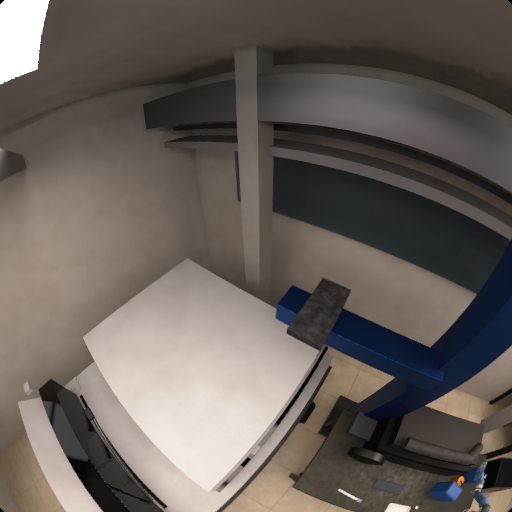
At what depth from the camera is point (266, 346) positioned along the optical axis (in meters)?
1.548

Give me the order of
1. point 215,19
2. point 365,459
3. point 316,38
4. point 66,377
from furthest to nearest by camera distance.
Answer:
1. point 66,377
2. point 365,459
3. point 316,38
4. point 215,19

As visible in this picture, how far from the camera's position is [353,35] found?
0.629m

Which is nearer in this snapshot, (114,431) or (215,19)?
(215,19)

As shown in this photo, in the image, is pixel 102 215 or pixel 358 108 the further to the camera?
pixel 102 215

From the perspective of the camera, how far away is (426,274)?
1806mm

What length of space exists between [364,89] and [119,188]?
8.856ft

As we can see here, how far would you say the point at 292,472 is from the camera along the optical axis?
1.653 metres

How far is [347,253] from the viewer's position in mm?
2349

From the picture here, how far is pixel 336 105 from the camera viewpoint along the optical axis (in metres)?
0.995

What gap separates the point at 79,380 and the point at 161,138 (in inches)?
128.00

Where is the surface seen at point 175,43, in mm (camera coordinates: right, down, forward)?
(-482, -1272, 779)

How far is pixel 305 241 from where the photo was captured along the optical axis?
2.645 metres

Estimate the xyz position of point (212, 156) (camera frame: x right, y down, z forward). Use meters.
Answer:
(-0.617, -1.412, 2.806)

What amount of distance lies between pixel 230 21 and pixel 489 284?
1768mm

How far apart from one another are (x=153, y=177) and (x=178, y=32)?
2200mm

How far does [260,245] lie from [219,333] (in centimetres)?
91.1

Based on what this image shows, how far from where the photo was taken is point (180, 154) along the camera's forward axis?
2.786 meters

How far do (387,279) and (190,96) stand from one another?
110.27 inches

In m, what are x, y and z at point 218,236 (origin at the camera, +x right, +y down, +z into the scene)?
(-0.655, -0.340, 3.727)

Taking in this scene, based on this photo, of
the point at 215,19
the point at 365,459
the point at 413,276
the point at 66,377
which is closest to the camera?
the point at 215,19

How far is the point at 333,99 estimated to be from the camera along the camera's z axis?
982mm
